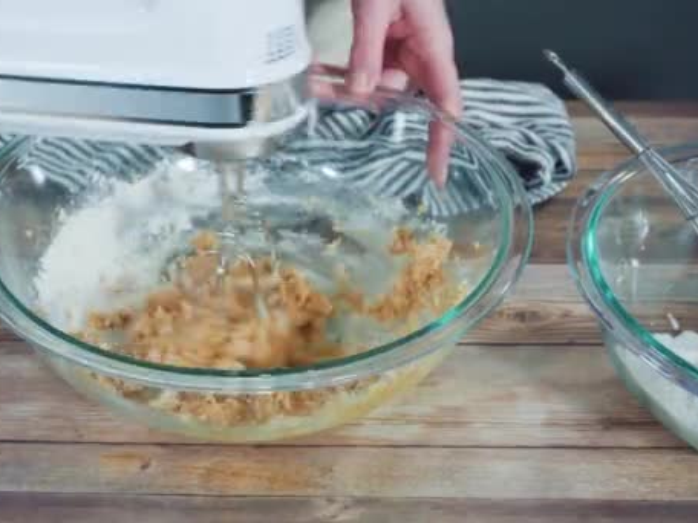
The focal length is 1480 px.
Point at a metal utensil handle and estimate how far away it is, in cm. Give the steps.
Position in the image: (600, 106)
Endpoints: (544, 51), (643, 150)
Span in the image = sqrt((643 - 544)**2 + (150 - 51)**2) = 140 px
True span ~ 6.3 cm
Depth = focal length * true span / span in the image = 1480 * 6.3 / 140 = 66.6 cm
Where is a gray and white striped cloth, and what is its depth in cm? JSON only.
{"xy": [380, 149], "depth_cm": 72.7}
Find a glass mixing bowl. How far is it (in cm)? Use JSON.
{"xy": [277, 211], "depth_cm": 73.5}
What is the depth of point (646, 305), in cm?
67.9
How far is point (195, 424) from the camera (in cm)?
61.1
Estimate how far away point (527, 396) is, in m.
0.646
